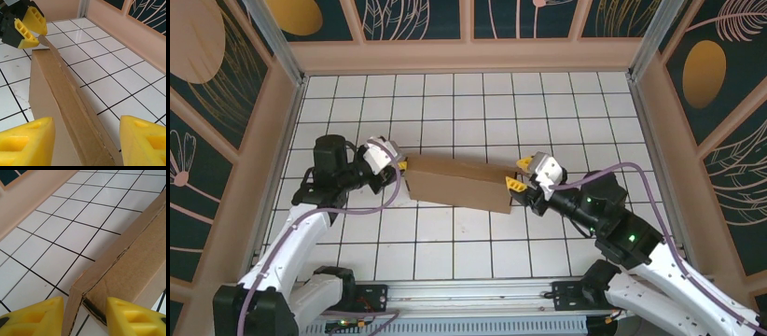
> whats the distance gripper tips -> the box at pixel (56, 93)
Straight-line range from the fingertips to the box at pixel (56, 93): 0.186 m.
